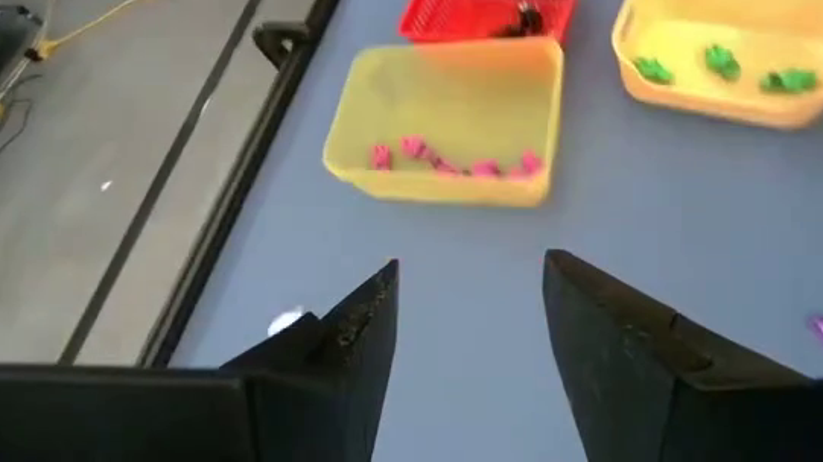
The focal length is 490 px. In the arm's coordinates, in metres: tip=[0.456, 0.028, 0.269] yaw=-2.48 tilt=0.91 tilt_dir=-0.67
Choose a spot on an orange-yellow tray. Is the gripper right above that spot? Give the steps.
Orange-yellow tray: at (794, 15)
Where the gripper would land: (553, 412)
Error right in the image ≈ 0.219 m
Error up in the image ≈ 0.263 m
Image right, in the arm's axes = (cos(yaw), sin(yaw)) = (cos(-2.48), sin(-2.48)) = (-0.789, -0.614)
Image up, in the arm's axes = (-sin(yaw), cos(yaw)) = (0.614, -0.789)
Move = error right × image right + error up × image up = 0.219 × (-0.789, -0.614) + 0.263 × (0.614, -0.789) = (-0.011, -0.342) m
New position = tip + move = (0.456, 0.028) + (-0.011, -0.342) = (0.445, -0.314) m
Distance to move = √((-0.011)² + (-0.342)²) = 0.342 m
Lined up (within 0.02 m)? 0.342 ≥ 0.02, so no
